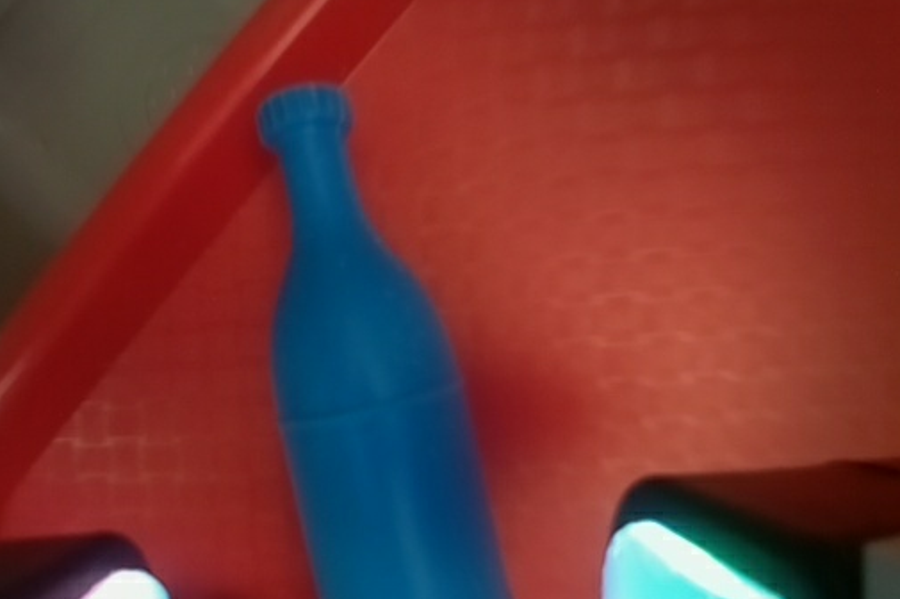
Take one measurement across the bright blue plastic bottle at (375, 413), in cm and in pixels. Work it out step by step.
True span ≈ 3.5 cm
Endpoints: (283, 435), (462, 394)
Span in the image = √((462 − 283)² + (435 − 394)²) = 184 px
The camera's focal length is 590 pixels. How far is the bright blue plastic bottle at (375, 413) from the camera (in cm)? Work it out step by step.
Distance = focal length × true span ÷ span in the image = 590 × 3.5 ÷ 184 = 11.2 cm
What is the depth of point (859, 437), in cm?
12.3
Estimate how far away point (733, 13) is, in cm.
12.5
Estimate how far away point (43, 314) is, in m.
0.130
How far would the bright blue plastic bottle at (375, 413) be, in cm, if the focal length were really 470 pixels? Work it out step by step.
Distance = focal length × true span ÷ span in the image = 470 × 3.5 ÷ 184 = 8.9 cm
